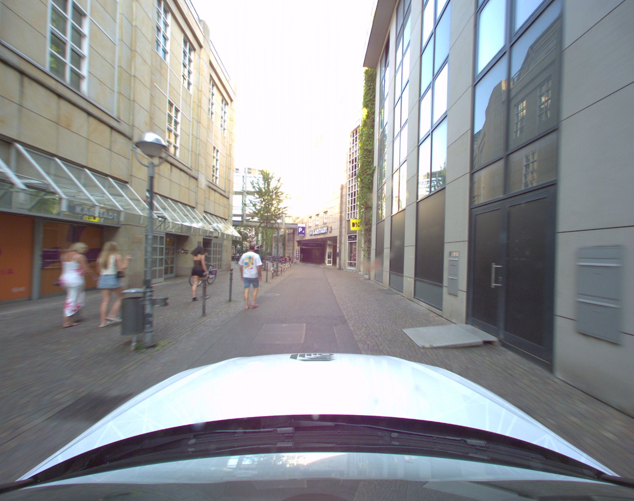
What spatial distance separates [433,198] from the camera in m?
7.18

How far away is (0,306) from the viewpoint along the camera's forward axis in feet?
20.8

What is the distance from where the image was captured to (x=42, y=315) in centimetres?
588

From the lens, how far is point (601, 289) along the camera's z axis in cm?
288

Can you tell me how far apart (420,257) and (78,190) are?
9.48 metres

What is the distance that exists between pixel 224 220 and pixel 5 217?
1273cm

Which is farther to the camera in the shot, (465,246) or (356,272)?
(356,272)

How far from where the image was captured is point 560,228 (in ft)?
11.1

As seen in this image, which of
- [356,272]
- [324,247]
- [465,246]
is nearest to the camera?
[465,246]

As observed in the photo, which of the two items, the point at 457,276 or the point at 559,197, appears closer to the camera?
the point at 559,197

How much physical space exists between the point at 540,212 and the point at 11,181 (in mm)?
10304

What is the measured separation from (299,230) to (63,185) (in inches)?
1106

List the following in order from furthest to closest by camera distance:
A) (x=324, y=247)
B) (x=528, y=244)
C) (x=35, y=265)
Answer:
(x=324, y=247) > (x=35, y=265) > (x=528, y=244)

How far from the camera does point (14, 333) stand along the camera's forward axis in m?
4.65

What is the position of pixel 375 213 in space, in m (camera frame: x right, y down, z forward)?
(3.12, -1.99, 14.68)

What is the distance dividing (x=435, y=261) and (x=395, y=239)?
382 cm

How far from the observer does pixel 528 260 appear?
387cm

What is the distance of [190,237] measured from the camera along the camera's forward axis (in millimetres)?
14710

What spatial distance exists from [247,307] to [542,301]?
20.7ft

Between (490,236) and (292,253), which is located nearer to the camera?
(490,236)

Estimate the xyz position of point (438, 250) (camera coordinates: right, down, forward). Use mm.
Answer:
(3039, 10, 6837)

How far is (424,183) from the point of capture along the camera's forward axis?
7971mm

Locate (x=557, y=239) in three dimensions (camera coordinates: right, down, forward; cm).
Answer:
(295, -13, 340)
